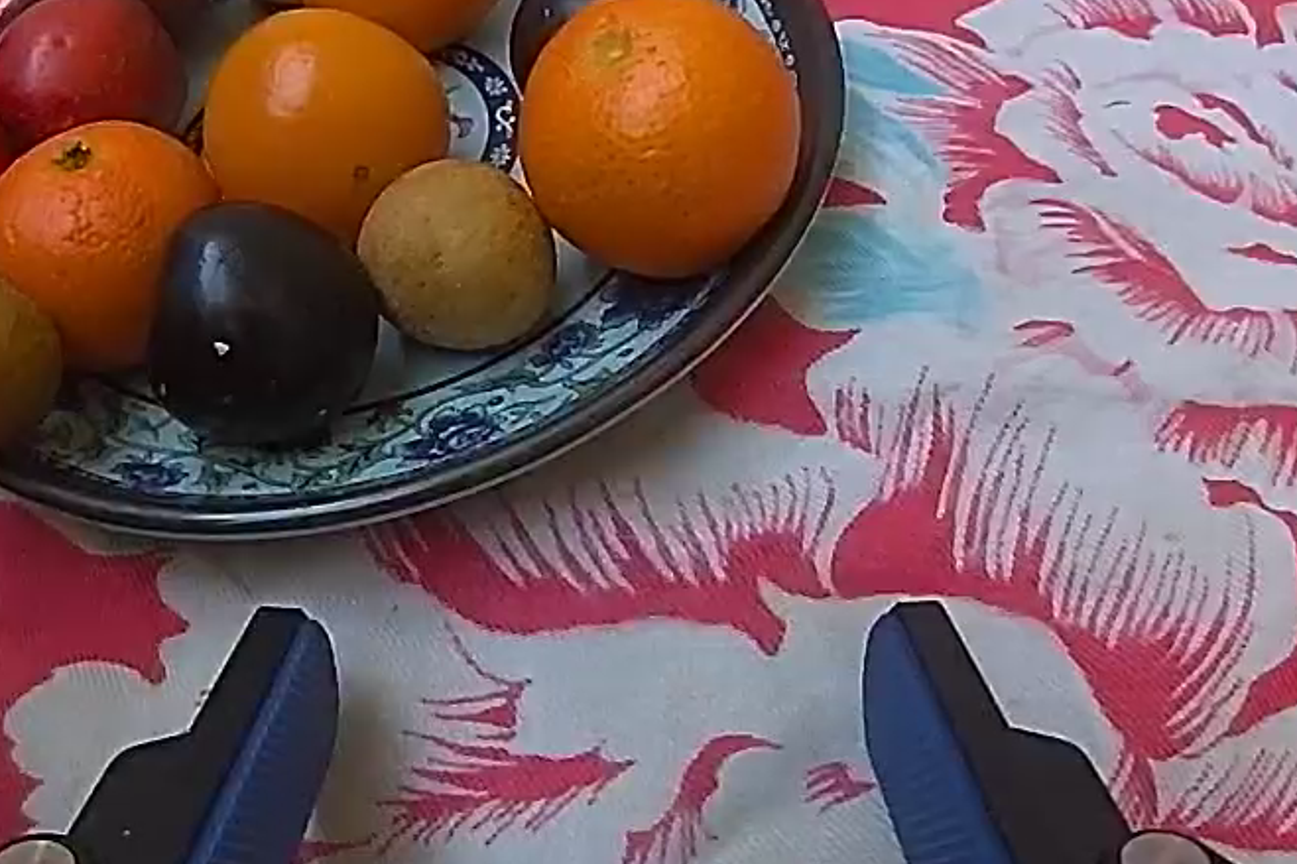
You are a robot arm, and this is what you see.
If something struck the dark plum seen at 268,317 on its right as seen in the photo, would the dark plum move toward the edge or the middle of the frame?
A: the middle
B: the edge
Answer: B: the edge
If this photo were mirrored horizontally, would the orange seen at 662,113 appear to the left or right of the dark plum?
A: left
B: right
Answer: A: left
Suppose a half-photo thumbnail must exclude the part of the plate seen at 443,424. Which half, left or right, should it show?
A: left
B: right
Answer: B: right
